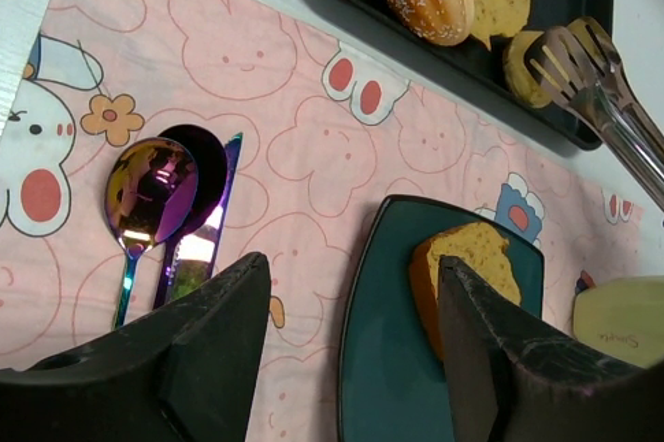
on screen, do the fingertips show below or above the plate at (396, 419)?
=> above
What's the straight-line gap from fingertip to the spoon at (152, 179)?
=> 0.136 m
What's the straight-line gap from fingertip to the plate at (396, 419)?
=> 0.205 m
